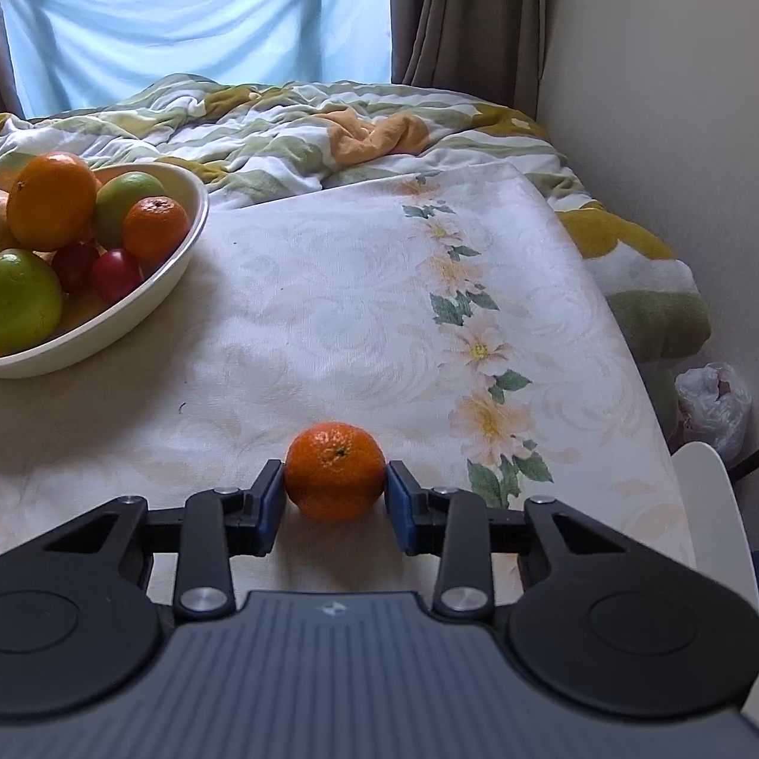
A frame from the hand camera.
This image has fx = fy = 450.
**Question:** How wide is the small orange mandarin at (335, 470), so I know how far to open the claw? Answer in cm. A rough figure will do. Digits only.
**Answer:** 3

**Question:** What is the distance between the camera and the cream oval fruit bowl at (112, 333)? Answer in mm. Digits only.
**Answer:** 192

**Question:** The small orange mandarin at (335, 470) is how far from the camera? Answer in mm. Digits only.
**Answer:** 125

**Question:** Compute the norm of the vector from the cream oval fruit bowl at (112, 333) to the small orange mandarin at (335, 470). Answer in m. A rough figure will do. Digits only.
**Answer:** 0.13

